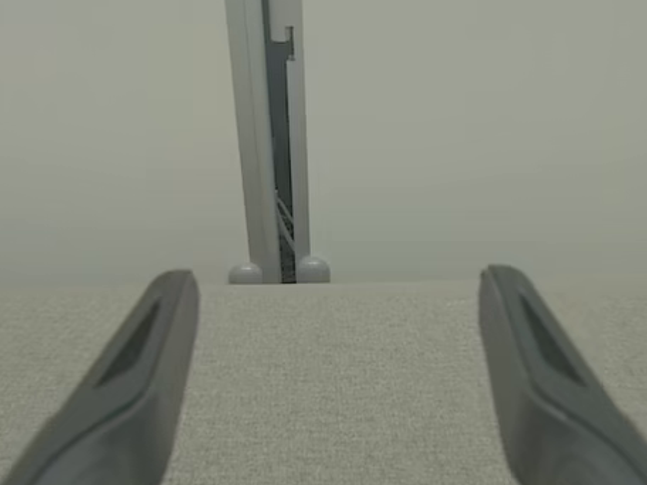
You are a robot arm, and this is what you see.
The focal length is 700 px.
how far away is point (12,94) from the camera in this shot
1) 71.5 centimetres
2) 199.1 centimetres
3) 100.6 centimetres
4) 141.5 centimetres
1
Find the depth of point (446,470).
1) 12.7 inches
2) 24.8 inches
1
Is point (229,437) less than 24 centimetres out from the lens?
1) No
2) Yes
1
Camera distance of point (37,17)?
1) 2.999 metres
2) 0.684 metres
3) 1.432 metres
2
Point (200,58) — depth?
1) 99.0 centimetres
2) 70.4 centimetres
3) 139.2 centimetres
2
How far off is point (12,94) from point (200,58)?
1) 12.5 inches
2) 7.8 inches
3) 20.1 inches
2
